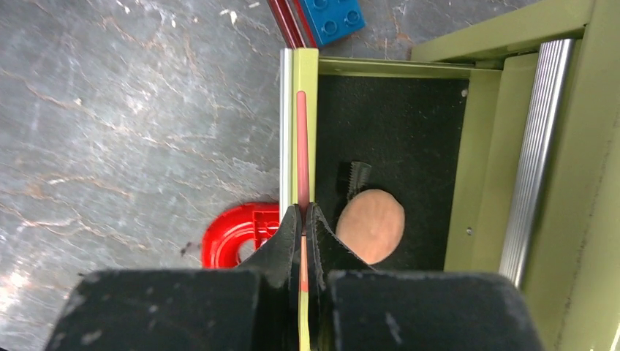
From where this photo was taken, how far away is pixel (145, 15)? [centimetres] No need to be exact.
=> The z-distance from the camera to pixel (145, 15) is 22 centimetres.
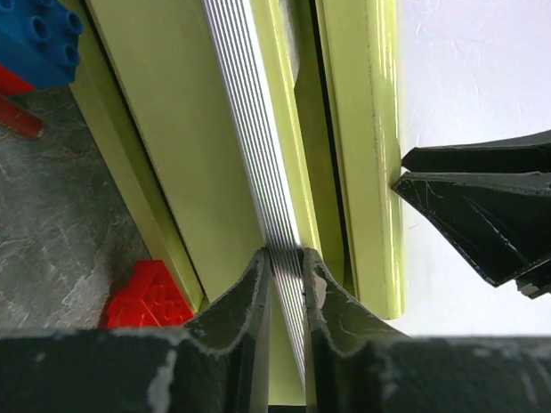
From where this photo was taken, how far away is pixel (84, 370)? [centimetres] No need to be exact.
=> The z-distance from the camera to pixel (84, 370) is 3 centimetres.
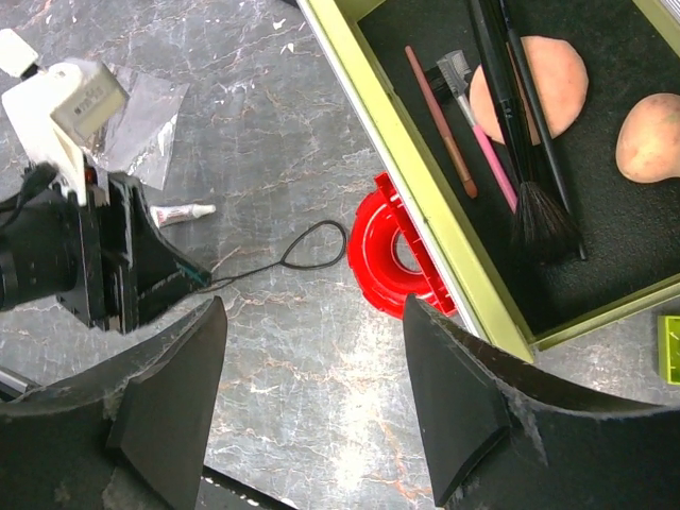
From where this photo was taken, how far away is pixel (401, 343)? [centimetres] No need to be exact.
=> The z-distance from the camera to pixel (401, 343) is 30 centimetres.
